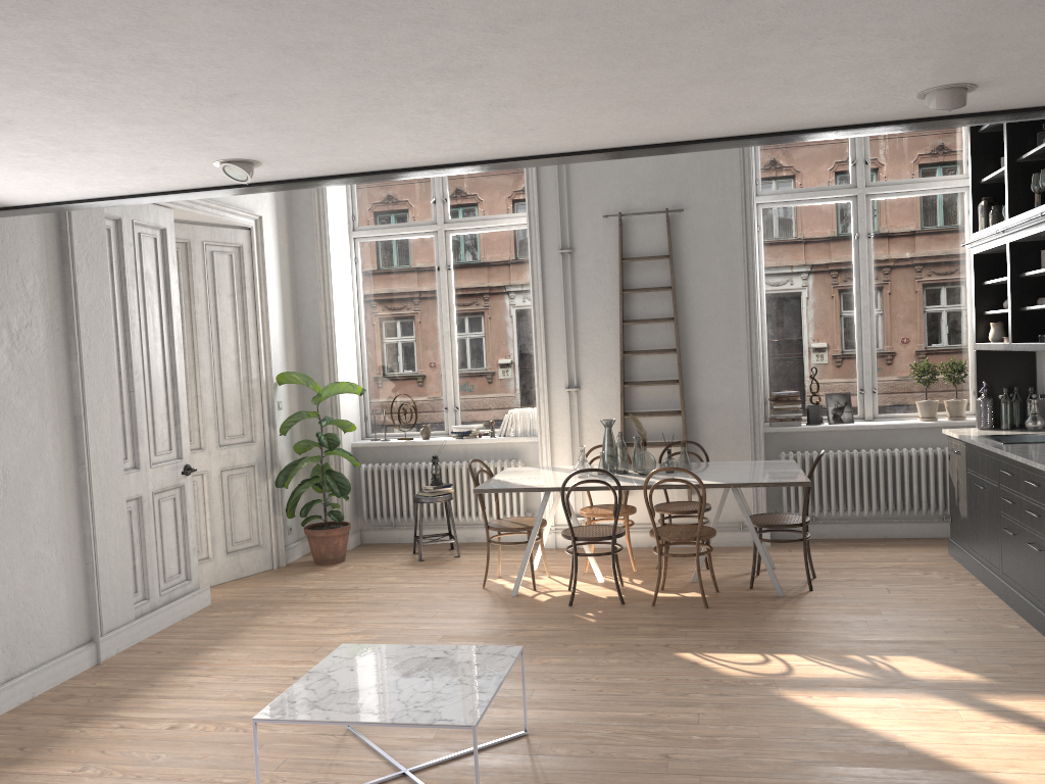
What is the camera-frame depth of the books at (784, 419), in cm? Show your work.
Opposite edges: (769, 419), (802, 419)
Physical span across the line of sight ≈ 27.9 cm
Apparent span = 802 − 769 = 33 px
Focal length ≈ 900 px
Distance from the camera = focal length × physical span ÷ apparent span = 900 × 27.9 ÷ 33 = 760.9 cm
